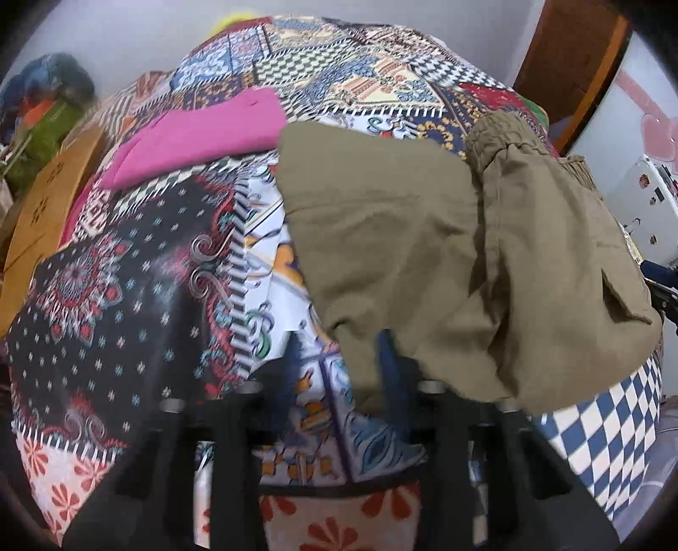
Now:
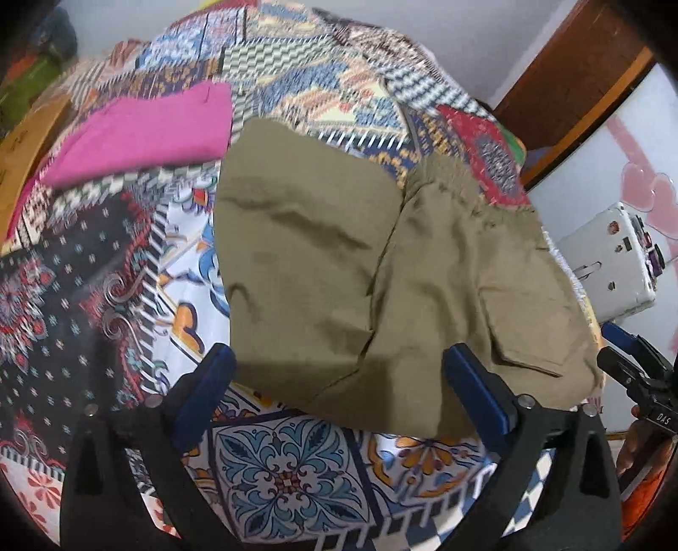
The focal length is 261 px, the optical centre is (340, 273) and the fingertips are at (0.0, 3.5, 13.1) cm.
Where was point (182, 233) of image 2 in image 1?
[264, 200]
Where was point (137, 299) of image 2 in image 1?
[224, 259]
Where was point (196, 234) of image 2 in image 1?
[278, 200]
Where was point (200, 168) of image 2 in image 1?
[267, 153]
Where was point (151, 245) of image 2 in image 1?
[237, 210]
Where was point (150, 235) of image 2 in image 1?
[235, 201]
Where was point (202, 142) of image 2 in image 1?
[262, 134]
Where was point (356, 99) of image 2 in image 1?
[393, 83]
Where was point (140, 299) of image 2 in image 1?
[228, 259]
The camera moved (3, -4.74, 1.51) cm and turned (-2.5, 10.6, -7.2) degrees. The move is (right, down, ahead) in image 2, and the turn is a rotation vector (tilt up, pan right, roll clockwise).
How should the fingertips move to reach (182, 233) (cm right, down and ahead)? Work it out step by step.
Same point in image 1: (264, 200)
Lens distortion: noticeable, but triangulation still works here
With the camera's turn undone = (264, 200) rotated by (2.5, -10.6, 7.2) degrees = (218, 169)
Parallax in y = 169 - 233 = -64 px
Pixels from centre = 169 - 273 = -104 px
Depth = (focal length × move down - pixels from centre × move ahead) / parallax = (261 × (-4.74) - (-104) × 1.51) / (-64) = (-1237.14 - (-157.04)) / (-64) = -1080.1 / (-64) = 16.9 cm
Right of the camera ≈ -11.9 cm
Down from the camera ≈ -3.0 cm
From the fingertips = (right, down, depth) - fingertips = (-11.9, -3.0, 16.9) - (0.0, 3.5, 13.1) = (-11.9, -6.5, 3.8) cm
Is that point where the fingertips would close? no
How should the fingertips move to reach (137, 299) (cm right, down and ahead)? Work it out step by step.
Same point in image 1: (224, 259)
Lens distortion: too large to triangulate
Depth ≈ 13.9 cm
Right of the camera ≈ -14.0 cm
Down from the camera ≈ 1.8 cm
From the fingertips = (right, down, depth) - fingertips = (-14.0, 1.8, 13.9) - (0.0, 3.5, 13.1) = (-14.0, -1.7, 0.8) cm
Is that point where the fingertips would close? no
